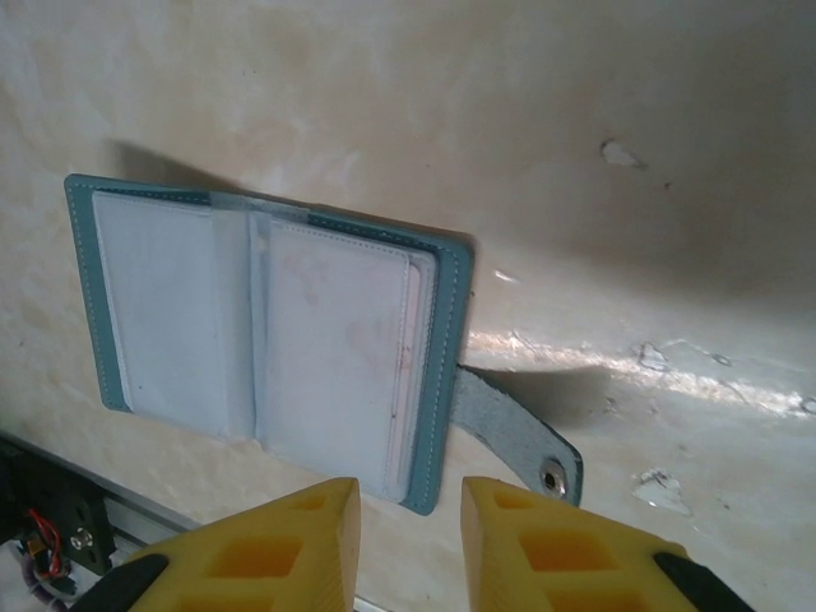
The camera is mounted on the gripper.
Is the card holder at <172, 306> to the gripper's left or to its right?
left
How far should the end effector advance along its axis to be level with the card holder at <172, 306>? Give it in cm.
10.3 centimetres
